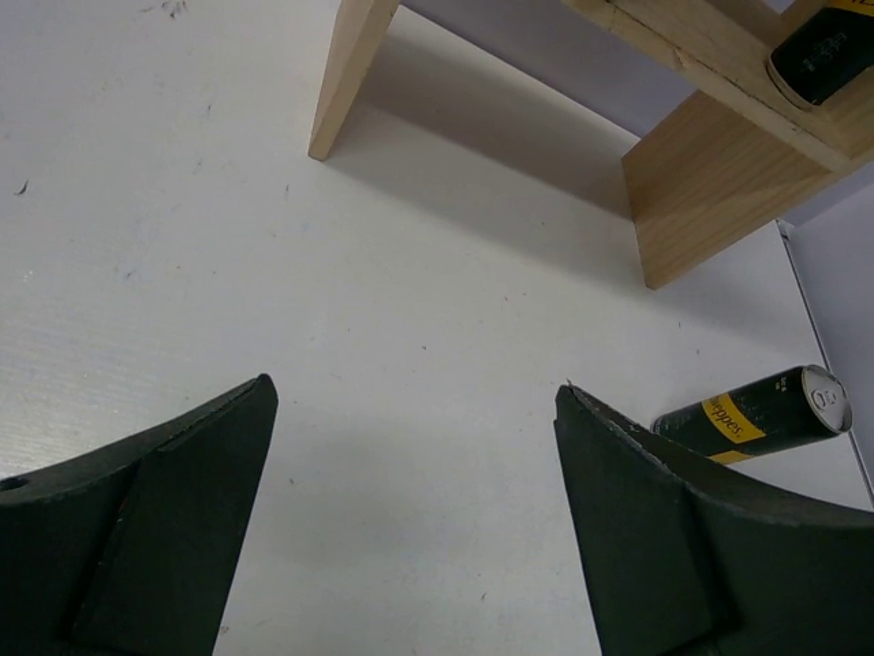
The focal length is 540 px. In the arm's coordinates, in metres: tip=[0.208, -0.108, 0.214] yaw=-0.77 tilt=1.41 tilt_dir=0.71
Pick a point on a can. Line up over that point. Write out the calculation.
Can: at (796, 406)
Where the gripper would land: (250, 511)
Gap right in the image: about 0.339 m
Gap up in the image: about 0.085 m
Image right, in the arm's axes = (cos(yaw), sin(yaw)) = (cos(-0.77), sin(-0.77)) = (0.718, -0.696)
Image up, in the arm's axes = (-sin(yaw), cos(yaw)) = (0.696, 0.718)
Move = gap right * image right + gap up * image up = 0.339 * (0.718, -0.696) + 0.085 * (0.696, 0.718) = (0.303, -0.175) m
Goal = tip + move = (0.208, -0.108) + (0.303, -0.175) = (0.511, -0.283) m
Length of the move = sqrt(0.303^2 + (-0.175)^2) = 0.350 m
Already lined up (within 0.02 m)? 0.350 >= 0.02, so no
